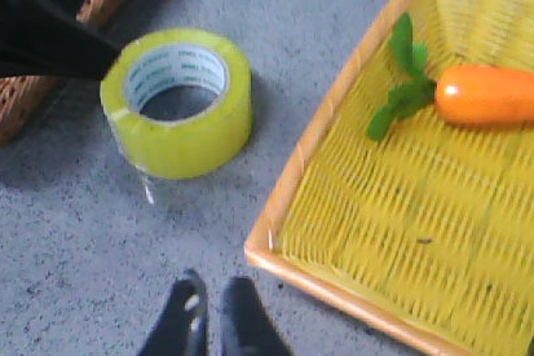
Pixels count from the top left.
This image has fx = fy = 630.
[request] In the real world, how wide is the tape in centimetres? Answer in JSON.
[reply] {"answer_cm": 10.6}
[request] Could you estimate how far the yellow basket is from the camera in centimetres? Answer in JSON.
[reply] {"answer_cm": 41.0}
